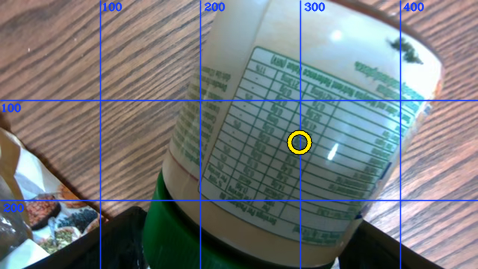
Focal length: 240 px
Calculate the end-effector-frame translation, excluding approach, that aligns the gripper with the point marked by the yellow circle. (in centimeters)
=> 1.5 cm to the right, then 4.6 cm up
